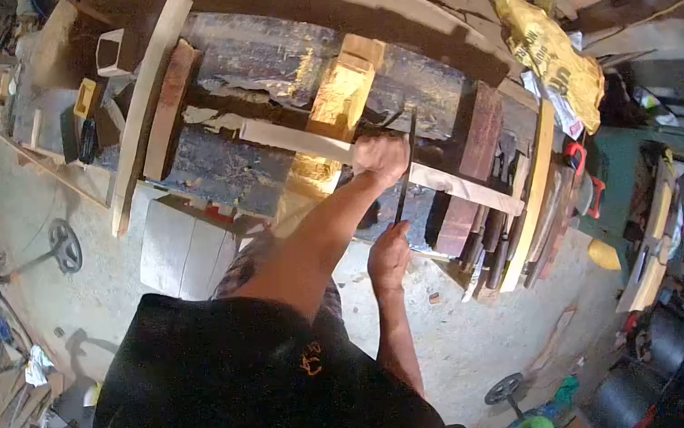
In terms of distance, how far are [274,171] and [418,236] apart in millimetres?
323

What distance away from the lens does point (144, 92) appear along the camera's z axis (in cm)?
41.6

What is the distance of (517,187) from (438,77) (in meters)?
0.304

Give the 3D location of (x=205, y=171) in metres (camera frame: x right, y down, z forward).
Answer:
(-0.272, -0.085, 0.507)

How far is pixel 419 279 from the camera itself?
4.479 ft

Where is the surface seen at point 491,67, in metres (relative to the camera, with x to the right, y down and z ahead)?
(0.549, -0.504, 0.790)

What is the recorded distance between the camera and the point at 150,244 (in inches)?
26.67

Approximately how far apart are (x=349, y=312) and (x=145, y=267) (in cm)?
96.6

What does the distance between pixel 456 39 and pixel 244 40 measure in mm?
706

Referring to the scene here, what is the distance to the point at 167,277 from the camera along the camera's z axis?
2.333 ft

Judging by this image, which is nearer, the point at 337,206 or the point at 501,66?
the point at 337,206

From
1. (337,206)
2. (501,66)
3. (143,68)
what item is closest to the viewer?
(337,206)

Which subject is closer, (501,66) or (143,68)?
(143,68)

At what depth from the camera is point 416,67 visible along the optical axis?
18.93 inches

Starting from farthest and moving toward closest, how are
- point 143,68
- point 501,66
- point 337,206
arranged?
point 501,66 → point 143,68 → point 337,206

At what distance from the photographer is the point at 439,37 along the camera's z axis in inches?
29.51

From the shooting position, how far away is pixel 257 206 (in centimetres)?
53.5

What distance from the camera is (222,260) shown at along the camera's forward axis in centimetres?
70.0

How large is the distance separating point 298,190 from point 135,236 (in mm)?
1271

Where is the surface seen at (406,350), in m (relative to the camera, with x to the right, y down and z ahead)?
(0.106, 0.217, 0.399)

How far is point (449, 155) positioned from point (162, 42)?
0.629 meters

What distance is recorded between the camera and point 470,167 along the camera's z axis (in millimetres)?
507
